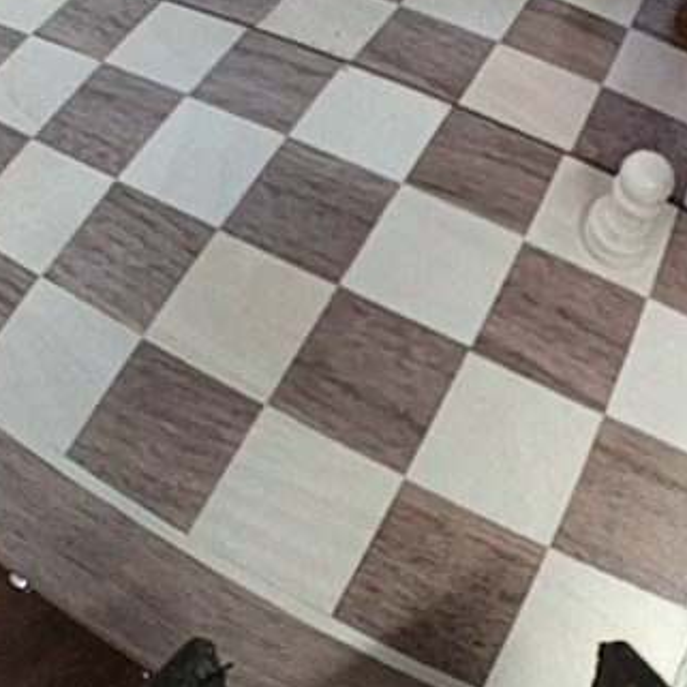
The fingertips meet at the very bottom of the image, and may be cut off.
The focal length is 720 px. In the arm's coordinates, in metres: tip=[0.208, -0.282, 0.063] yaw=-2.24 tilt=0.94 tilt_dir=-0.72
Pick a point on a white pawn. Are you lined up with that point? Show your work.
White pawn: pixel (619, 221)
Spot straight below the gripper: (401, 678)
Offset right in the image ≈ 0.046 m
Offset up in the image ≈ 0.091 m
Image right, in the arm's axes = (cos(yaw), sin(yaw)) = (cos(-2.24), sin(-2.24)) = (-0.620, -0.784)
Image up, in the arm's axes = (-sin(yaw), cos(yaw)) = (0.784, -0.620)
Move = offset right × image right + offset up × image up = 0.046 × (-0.620, -0.784) + 0.091 × (0.784, -0.620) = (0.043, -0.092) m
New position = tip + move = (0.208, -0.282) + (0.043, -0.092) = (0.251, -0.374) m
Distance to move = √(0.043² + (-0.092)²) = 0.102 m
Lined up (within 0.02 m)? 0.102 ≥ 0.02, so no
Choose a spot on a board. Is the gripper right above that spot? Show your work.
Board: pixel (257, 349)
Spot straight below the gripper: (401, 678)
Offset right in the image ≈ -0.030 m
Offset up in the image ≈ 0.063 m
Image right, in the arm's axes = (cos(yaw), sin(yaw)) = (cos(-2.24), sin(-2.24)) = (-0.620, -0.784)
Image up, in the arm's axes = (-sin(yaw), cos(yaw)) = (0.784, -0.620)
Move = offset right × image right + offset up × image up = -0.030 × (-0.620, -0.784) + 0.063 × (0.784, -0.620) = (0.068, -0.016) m
New position = tip + move = (0.208, -0.282) + (0.068, -0.016) = (0.276, -0.298) m
Distance to move = √(0.068² + (-0.016)²) = 0.070 m
Lined up (within 0.02 m)? 0.070 ≥ 0.02, so no
